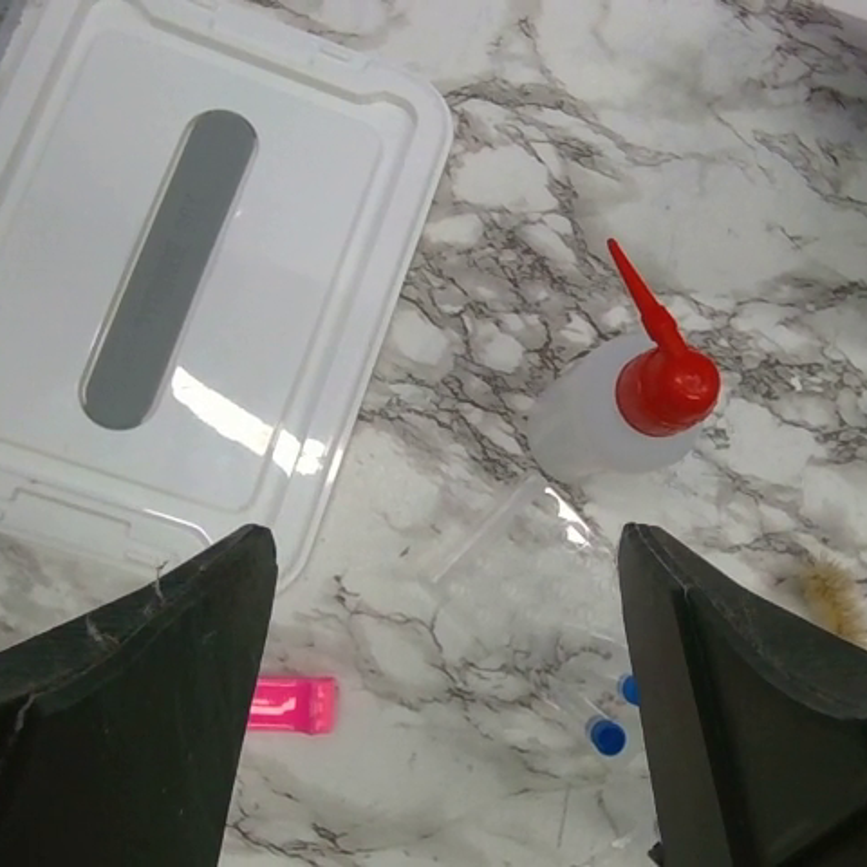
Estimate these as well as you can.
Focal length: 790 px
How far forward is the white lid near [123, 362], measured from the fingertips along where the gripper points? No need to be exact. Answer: 7 inches.
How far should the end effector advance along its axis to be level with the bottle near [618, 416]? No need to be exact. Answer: 5 inches.
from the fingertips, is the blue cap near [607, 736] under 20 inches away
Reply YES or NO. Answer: YES.
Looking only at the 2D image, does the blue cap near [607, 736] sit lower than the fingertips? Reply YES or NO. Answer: YES.
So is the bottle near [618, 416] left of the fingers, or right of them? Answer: Right.
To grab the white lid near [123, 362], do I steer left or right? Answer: Left.
